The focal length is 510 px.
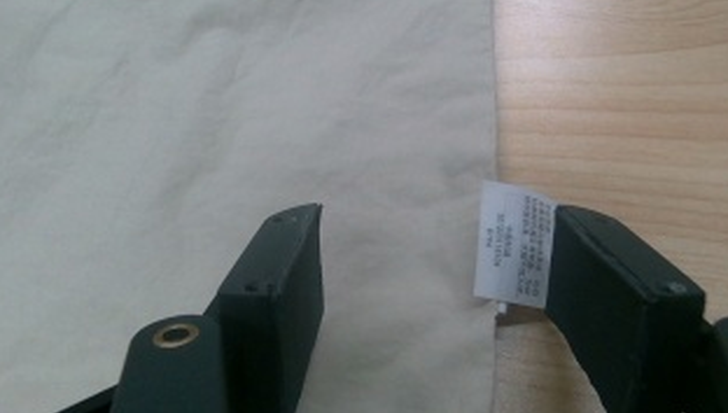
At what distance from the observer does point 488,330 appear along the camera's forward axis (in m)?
0.114

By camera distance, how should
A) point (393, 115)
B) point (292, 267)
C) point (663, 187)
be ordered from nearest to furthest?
point (292, 267) < point (663, 187) < point (393, 115)

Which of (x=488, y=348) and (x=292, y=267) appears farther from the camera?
(x=488, y=348)

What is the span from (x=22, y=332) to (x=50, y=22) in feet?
0.401

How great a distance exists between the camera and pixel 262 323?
7.0 cm

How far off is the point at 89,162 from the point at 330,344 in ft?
0.327

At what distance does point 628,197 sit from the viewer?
130 millimetres

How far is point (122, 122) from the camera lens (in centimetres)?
16.0

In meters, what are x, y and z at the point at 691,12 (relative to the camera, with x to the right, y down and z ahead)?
(0.111, -0.065, 0.164)

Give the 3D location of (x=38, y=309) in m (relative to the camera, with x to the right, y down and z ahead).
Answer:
(-0.081, 0.026, 0.131)

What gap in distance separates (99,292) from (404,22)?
0.408 ft

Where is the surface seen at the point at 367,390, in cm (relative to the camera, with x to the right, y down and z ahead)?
(0.1, 4.0, 11.1)

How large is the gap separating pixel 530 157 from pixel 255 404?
0.330ft

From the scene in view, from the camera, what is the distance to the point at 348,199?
0.138 metres

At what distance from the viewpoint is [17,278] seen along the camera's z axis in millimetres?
136

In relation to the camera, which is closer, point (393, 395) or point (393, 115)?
point (393, 395)

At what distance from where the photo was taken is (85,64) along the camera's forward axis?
17.7 centimetres

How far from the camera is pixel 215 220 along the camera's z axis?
140mm

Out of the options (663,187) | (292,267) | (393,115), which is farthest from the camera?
(393,115)

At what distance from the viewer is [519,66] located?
158mm

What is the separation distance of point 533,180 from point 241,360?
0.094 m

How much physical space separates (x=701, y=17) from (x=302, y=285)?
16.5 centimetres

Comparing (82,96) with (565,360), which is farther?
(82,96)
